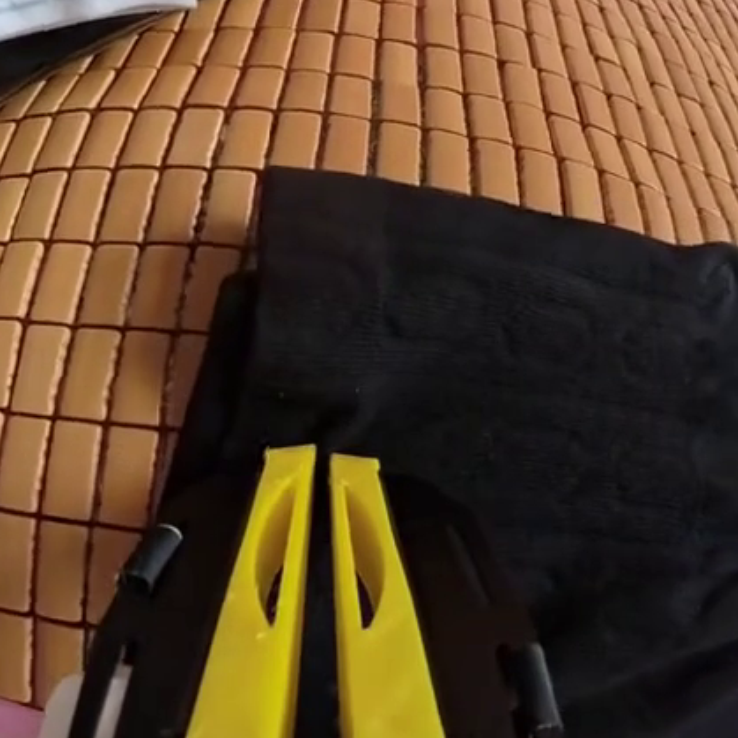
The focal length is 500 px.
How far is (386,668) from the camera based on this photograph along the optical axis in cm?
6.6

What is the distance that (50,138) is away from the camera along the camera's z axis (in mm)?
224

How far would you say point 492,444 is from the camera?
0.627 feet

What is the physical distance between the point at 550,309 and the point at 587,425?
52 millimetres

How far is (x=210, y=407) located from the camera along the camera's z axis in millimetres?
178

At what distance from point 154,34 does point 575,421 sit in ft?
1.071

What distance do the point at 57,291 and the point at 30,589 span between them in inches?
5.19

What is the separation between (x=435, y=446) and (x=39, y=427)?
165 millimetres

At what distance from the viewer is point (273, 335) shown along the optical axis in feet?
0.599

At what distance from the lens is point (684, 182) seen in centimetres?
28.0

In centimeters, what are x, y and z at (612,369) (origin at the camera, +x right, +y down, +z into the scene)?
(11.0, -0.3, 21.2)

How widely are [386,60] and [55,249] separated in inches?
8.32

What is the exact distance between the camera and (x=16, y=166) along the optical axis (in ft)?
0.715

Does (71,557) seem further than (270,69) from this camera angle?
No

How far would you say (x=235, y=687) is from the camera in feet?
0.197

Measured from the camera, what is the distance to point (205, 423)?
17.6 cm

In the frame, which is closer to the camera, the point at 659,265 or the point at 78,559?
the point at 78,559

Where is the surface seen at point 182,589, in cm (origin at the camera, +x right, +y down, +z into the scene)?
(-3.2, 3.7, 7.6)

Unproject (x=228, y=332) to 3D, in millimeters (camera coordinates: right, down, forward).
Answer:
(-55, -15, 189)

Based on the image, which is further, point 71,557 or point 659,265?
point 659,265

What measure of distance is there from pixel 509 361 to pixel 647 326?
0.257 ft
